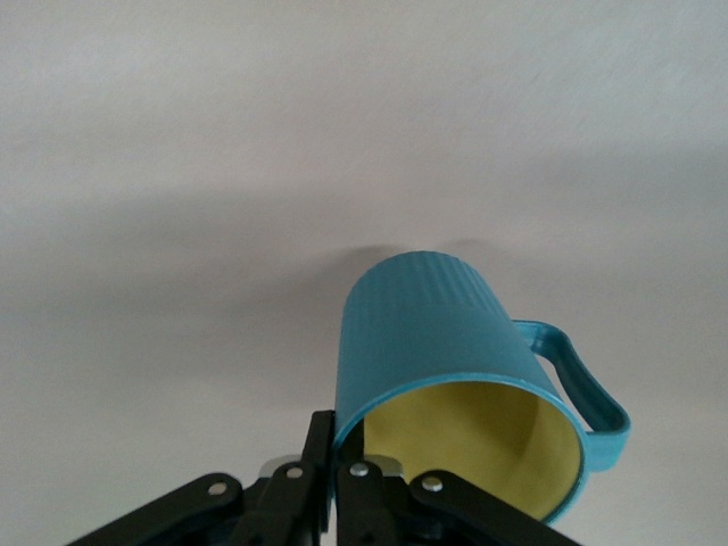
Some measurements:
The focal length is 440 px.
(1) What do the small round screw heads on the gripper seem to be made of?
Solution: They seem to be made of metal.
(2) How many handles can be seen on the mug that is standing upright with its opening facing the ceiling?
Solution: The mug isn't upright, as its opening is tilted towards the camera, and one handle can be seen.
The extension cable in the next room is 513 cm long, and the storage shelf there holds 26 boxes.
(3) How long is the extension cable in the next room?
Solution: The extension cable is 513 cm long.
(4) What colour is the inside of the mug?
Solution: Mustard yellow
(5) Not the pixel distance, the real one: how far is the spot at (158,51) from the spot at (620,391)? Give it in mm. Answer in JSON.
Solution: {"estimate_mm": 342}
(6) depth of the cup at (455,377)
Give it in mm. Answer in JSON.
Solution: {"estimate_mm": 127}
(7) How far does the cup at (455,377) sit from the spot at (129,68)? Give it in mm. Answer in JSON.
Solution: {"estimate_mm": 241}
